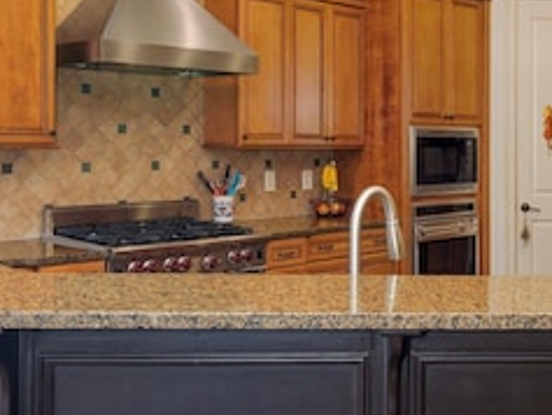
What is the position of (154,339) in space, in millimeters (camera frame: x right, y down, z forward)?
(-230, 252, 1705)

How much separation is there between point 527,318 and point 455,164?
3.96 meters

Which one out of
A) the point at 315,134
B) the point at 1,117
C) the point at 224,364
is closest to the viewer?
the point at 224,364

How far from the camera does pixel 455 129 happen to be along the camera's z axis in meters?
5.35

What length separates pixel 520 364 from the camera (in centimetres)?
166

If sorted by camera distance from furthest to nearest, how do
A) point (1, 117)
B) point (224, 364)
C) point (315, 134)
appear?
point (315, 134) > point (1, 117) > point (224, 364)

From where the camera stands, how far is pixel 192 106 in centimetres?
476

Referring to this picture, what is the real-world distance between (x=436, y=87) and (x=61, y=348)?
3901mm

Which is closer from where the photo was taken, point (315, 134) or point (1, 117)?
point (1, 117)

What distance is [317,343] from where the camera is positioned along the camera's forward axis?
1677mm

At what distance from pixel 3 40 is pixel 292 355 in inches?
97.9

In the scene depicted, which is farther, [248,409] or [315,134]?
[315,134]

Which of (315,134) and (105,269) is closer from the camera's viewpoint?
(105,269)

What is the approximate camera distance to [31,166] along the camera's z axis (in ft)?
13.5

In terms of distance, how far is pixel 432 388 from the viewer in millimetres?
1678

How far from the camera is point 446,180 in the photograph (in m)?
5.30

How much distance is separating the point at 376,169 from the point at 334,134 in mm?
361

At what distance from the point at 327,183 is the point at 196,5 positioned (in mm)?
1597

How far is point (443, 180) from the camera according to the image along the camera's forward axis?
17.3 ft

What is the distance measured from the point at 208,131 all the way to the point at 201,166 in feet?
0.67

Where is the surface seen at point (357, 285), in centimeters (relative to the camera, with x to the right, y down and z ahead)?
(18, 17, 186)

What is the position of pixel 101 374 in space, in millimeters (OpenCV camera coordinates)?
(-334, 320, 1728)

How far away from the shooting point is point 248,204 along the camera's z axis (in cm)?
504
